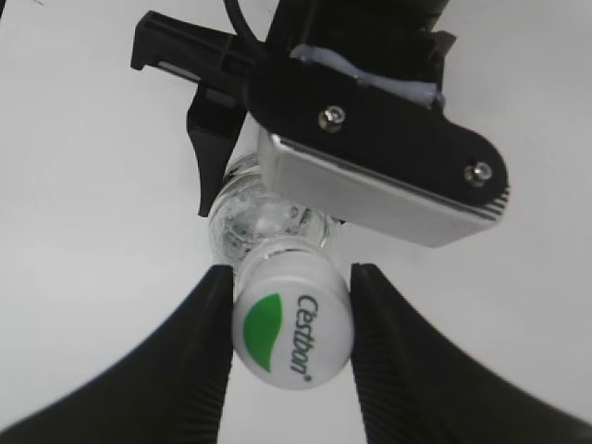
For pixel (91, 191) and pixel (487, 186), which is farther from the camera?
pixel (91, 191)
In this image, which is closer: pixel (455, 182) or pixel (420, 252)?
pixel (455, 182)
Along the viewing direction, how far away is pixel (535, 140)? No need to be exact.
308 millimetres
